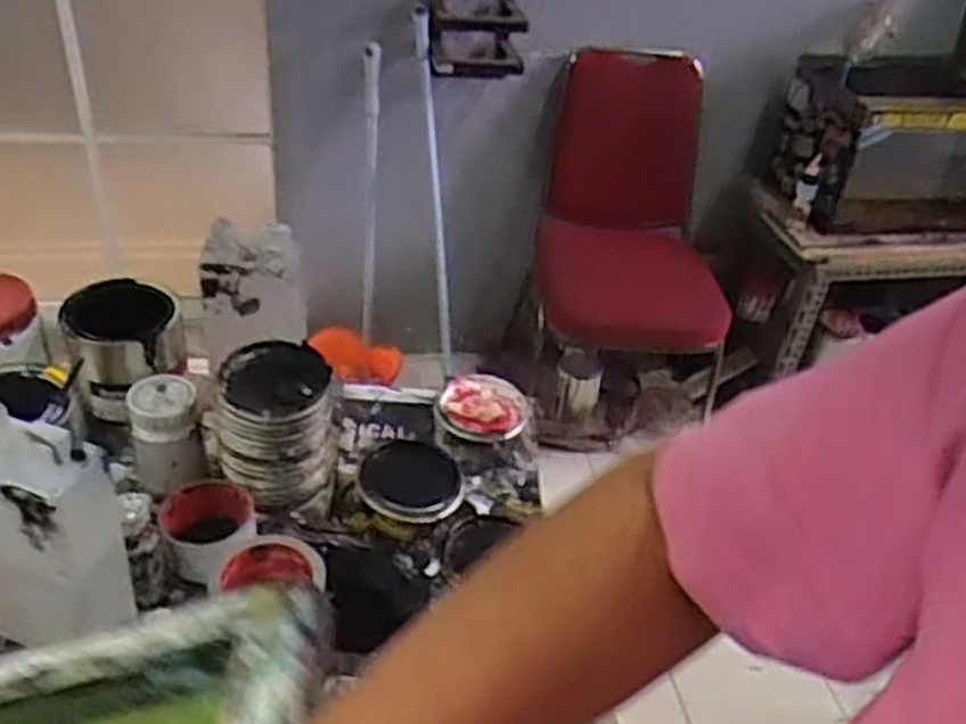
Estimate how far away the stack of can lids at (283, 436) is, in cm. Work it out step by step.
Edge pixels: (275, 340), (275, 510)
Real size ≈ 16.2 cm
Apparent size = 510 - 340 = 170 px
Focal length ≈ 910 px
Depth = focal length × real size / apparent size = 910 × 16.2 / 170 = 86.7 cm
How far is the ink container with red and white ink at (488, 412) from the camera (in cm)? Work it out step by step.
Edge pixels: (435, 410), (530, 411)
Real size ≈ 10.8 cm
Apparent size = √((530 - 435)² + (411 - 410)²) = 95 px
Depth = focal length × real size / apparent size = 910 × 10.8 / 95 = 103.5 cm
